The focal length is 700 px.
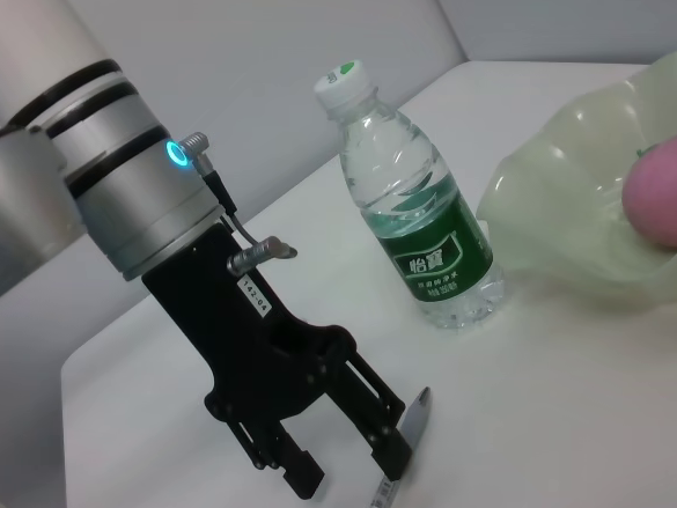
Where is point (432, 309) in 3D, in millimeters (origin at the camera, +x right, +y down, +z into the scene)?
(60, 35, 446)

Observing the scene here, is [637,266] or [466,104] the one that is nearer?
[637,266]

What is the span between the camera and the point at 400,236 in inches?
16.29

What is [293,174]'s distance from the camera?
0.856 m

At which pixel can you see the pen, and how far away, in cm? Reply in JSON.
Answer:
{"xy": [382, 501], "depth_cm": 35.7}

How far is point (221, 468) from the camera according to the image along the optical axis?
0.469 m

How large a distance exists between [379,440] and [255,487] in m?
0.130

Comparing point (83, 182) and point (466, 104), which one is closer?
point (83, 182)

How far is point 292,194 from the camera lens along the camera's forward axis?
816 millimetres

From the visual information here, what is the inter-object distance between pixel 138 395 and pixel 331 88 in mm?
363

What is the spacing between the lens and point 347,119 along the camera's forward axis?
0.395 meters

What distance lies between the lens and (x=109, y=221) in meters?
0.305

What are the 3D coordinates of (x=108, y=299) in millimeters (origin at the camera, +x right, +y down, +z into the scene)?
(-262, 52, 800)

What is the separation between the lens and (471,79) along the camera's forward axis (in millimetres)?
806

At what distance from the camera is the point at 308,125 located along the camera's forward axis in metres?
0.841

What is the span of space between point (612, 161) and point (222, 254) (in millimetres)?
289

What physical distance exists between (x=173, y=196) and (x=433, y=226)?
16.2cm
